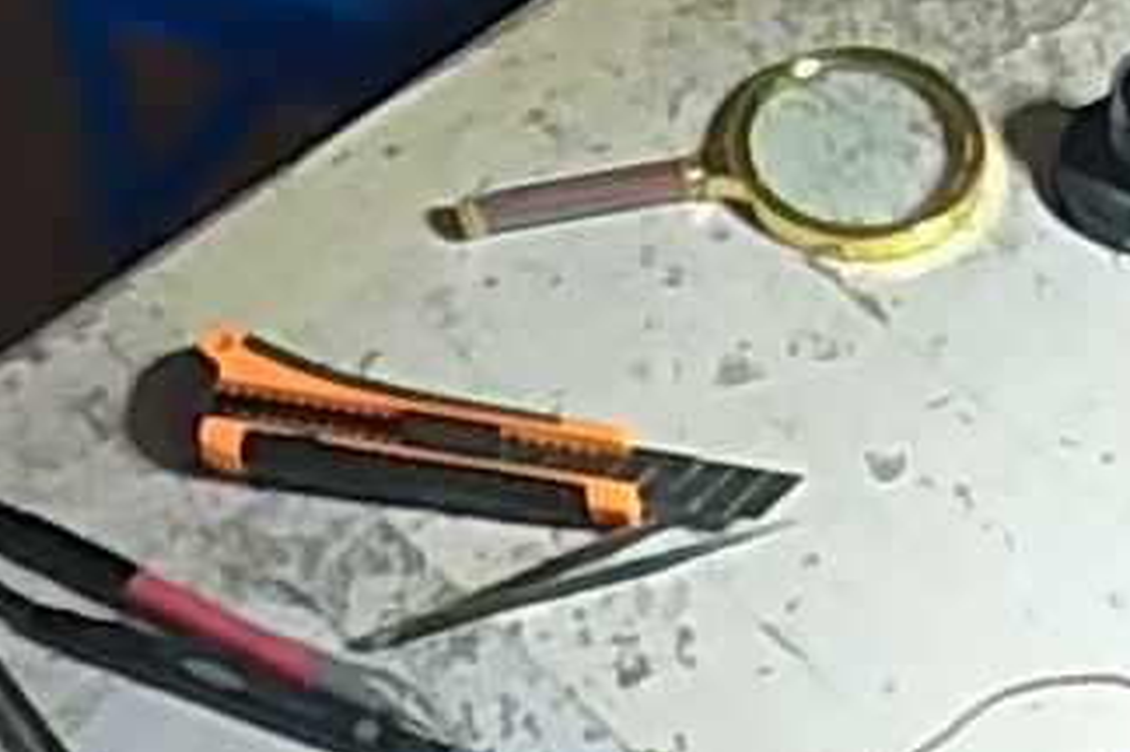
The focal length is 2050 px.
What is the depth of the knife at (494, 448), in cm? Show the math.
Edges: (137, 380), (741, 528)
Physical size across the line of sight ≈ 16.9 cm
Size in pixels = √((741 − 137)² + (528 − 380)²) = 622 px
Distance from the camera = focal length × physical size / size in pixels = 2050 × 16.9 / 622 = 55.7 cm
